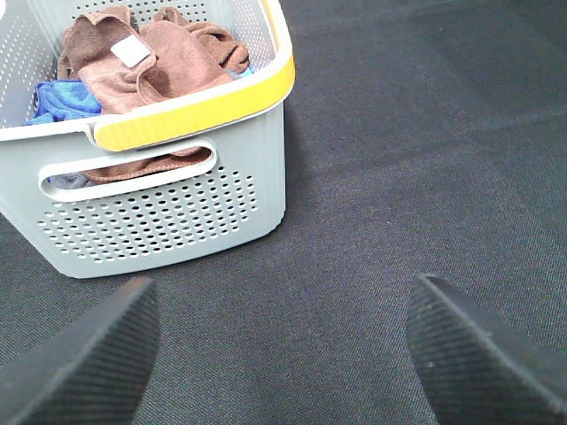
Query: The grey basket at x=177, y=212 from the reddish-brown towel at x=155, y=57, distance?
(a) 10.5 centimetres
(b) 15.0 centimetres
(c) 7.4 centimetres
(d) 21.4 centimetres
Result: d
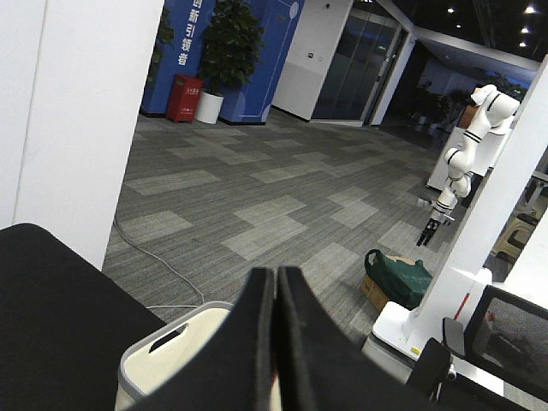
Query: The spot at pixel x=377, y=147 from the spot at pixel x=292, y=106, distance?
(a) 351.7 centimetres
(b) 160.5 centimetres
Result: b
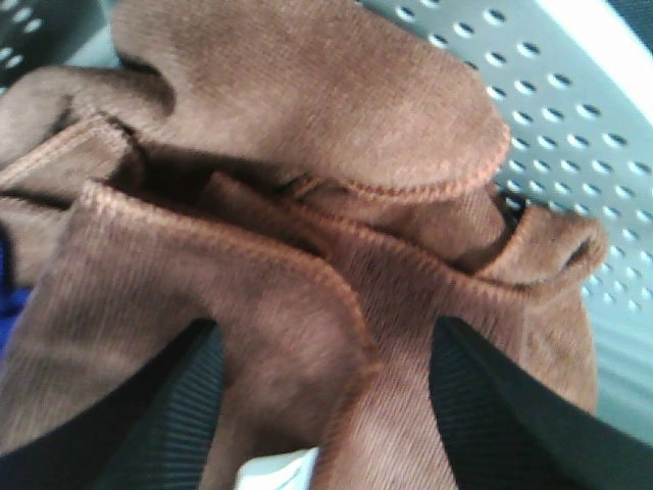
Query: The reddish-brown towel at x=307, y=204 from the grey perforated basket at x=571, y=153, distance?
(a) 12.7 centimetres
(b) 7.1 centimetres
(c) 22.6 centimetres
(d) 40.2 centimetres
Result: b
